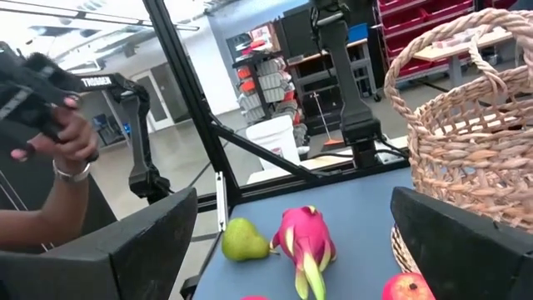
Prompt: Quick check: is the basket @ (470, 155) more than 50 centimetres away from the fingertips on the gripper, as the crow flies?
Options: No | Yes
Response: No

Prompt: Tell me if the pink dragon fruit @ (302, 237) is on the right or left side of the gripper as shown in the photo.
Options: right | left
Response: right

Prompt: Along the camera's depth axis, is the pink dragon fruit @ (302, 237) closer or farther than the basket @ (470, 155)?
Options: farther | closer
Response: farther

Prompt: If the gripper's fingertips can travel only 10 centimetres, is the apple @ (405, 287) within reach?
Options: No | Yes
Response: No

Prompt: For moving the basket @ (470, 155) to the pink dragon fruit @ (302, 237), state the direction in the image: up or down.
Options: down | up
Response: down

